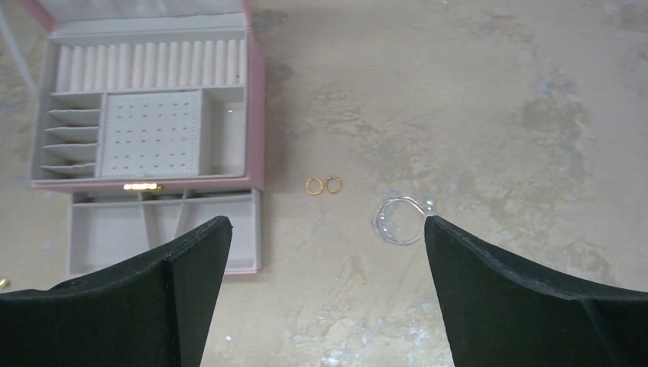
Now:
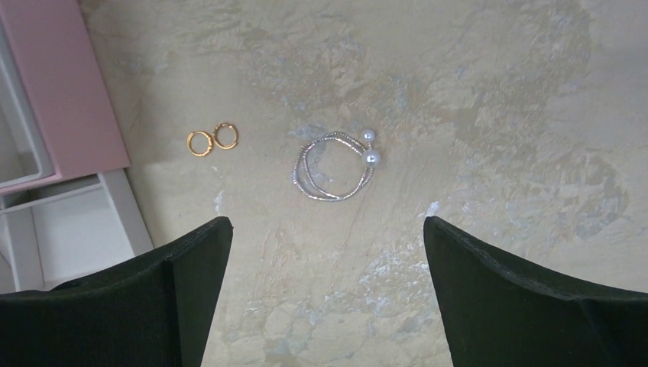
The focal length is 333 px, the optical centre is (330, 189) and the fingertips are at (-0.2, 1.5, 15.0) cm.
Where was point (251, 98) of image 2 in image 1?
[355, 164]
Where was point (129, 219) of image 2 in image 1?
[258, 228]
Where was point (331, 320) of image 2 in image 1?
[379, 342]
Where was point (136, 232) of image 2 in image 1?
[258, 238]
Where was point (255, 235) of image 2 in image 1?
[336, 259]
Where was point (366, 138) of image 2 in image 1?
[428, 204]
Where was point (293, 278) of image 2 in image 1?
[357, 299]
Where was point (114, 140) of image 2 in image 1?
[262, 172]
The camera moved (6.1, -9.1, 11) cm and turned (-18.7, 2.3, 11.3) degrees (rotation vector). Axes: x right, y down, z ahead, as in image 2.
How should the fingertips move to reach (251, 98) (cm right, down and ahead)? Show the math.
In image 1: (355, 164)
Lens distortion: small
With the camera's turn undone = (355, 164) rotated by (18.7, -2.3, -11.3) degrees = (326, 45)
Shift in x = 326 - 251 = 75 px
Pixels from centre = 326 - 330 = -4 px
Depth = (focal length * move right - pixels from centre * move ahead) / shift = (333 * 6.1 - (-4) * 11) / 75 = (2031.3 - (-44)) / 75 = 2075.3 / 75 = 27.7 cm
Right of the camera = (x - centre x) * depth / focal length = (251 - 330) * 27.7 / 333 = -6.6 cm
Down from the camera = (y - centre y) * depth / focal length = (98 - 189) * 27.7 / 333 = -7.6 cm
From the fingertips = (right, down, depth) - fingertips = (-6.6, -7.6, 27.7) - (-0.2, 1.5, 15.0) = (-6.4, -9.1, 12.7) cm
Between the fingers? no
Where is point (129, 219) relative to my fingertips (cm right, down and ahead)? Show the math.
In image 1: (258, 228)
Lens distortion: small
With the camera's turn undone = (258, 228) rotated by (18.7, -2.3, -11.3) degrees = (242, 134)
Shift in x = 242 - 129 = 113 px
Pixels from centre = 242 - 330 = -88 px
Depth = (focal length * move right - pixels from centre * move ahead) / shift = (333 * 6.1 - (-88) * 11) / 113 = (2031.3 - (-968)) / 113 = 2999.3 / 113 = 26.5 cm
Right of the camera ≈ -16.2 cm
Down from the camera ≈ 2.5 cm
From the fingertips = (right, down, depth) - fingertips = (-16.2, 2.5, 26.5) - (-0.2, 1.5, 15.0) = (-16.0, 1.0, 11.5) cm
Between the fingers? no
